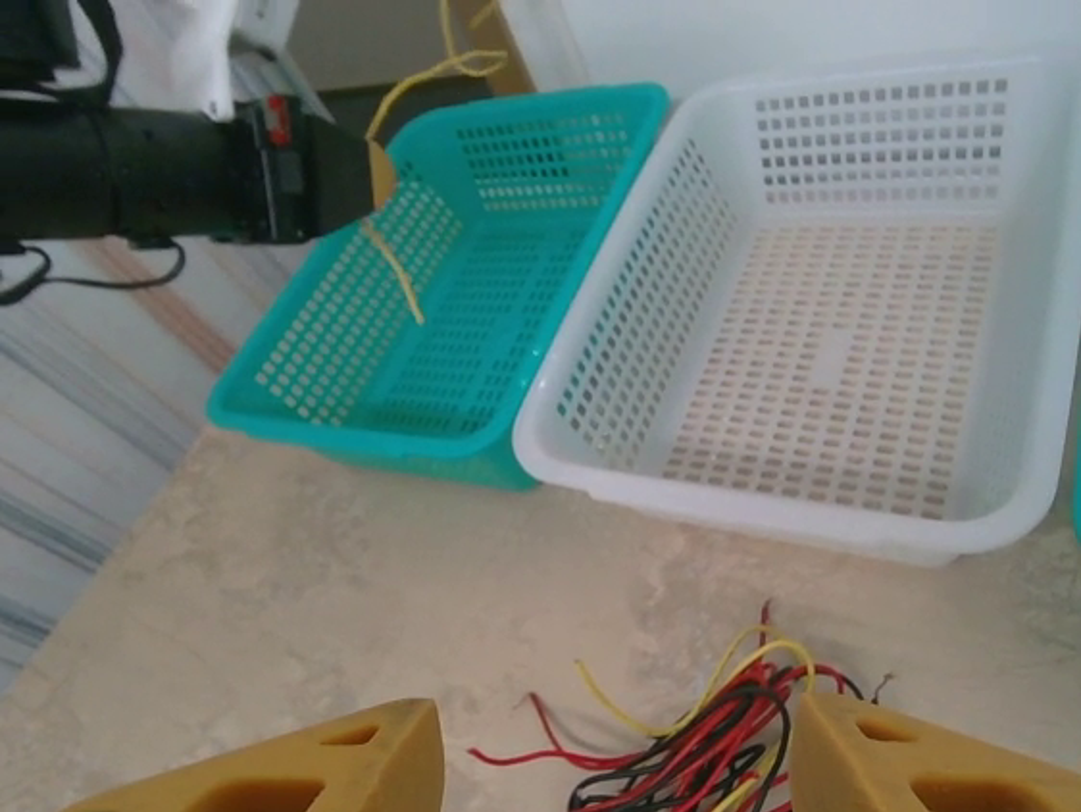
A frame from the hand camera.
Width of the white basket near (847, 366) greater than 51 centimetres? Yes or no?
No
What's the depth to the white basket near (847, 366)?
It's roughly 49.0 centimetres from the lens.
